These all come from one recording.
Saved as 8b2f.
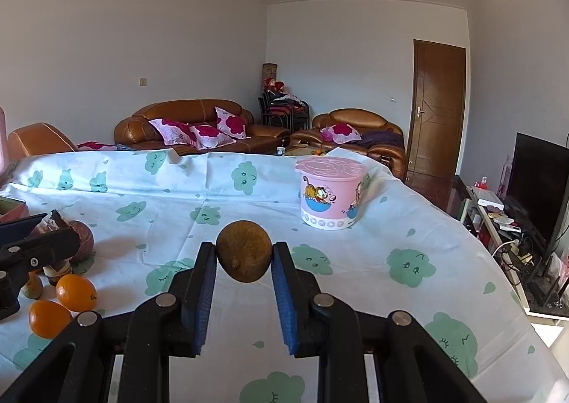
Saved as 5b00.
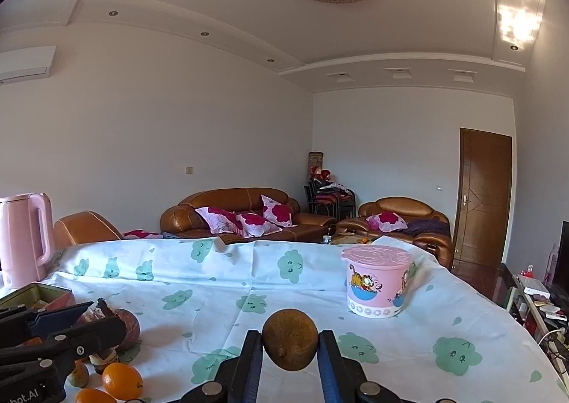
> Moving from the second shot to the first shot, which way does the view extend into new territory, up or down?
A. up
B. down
B. down
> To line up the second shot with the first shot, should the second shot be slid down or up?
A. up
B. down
A. up
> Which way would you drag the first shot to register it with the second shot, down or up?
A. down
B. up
A. down
